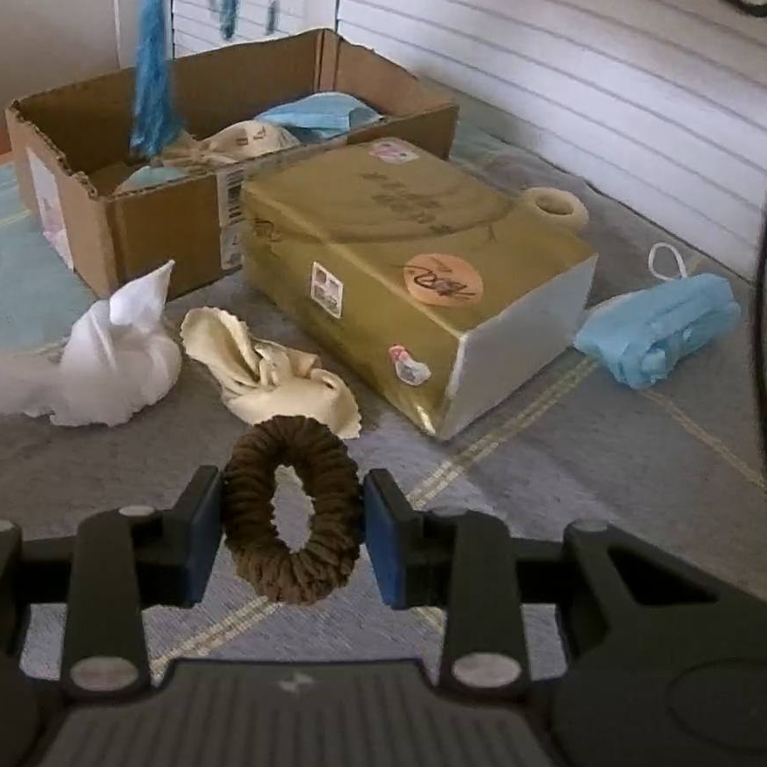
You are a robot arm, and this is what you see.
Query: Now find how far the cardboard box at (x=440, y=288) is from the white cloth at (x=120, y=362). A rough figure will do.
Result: Approx. 12 centimeters.
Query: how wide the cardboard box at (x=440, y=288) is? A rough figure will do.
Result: Approx. 14 centimeters.
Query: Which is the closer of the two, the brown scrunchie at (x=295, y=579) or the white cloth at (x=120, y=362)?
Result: The brown scrunchie.
